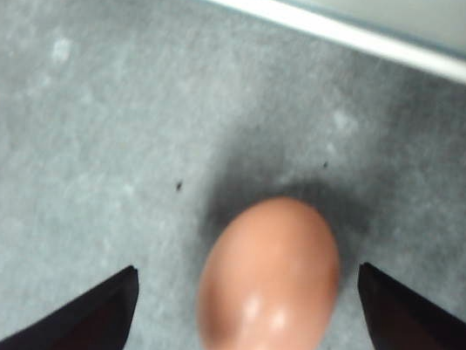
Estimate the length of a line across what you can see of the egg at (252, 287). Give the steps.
Actual size ≈ 4.2 cm
Edges: (202, 270), (331, 315)
Size in pixels = sqrt((331 - 202)^2 + (315 - 270)^2) = 137 px
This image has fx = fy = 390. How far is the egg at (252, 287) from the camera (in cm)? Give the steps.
Depth = focal length * actual size / size in pixels = 390 * 4.2 / 137 = 12.0 cm
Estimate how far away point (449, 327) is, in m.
0.083
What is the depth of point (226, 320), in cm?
11.4
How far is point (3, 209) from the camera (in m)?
0.167
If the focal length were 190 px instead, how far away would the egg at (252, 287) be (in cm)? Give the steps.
Depth = focal length * actual size / size in pixels = 190 * 4.2 / 137 = 5.8 cm
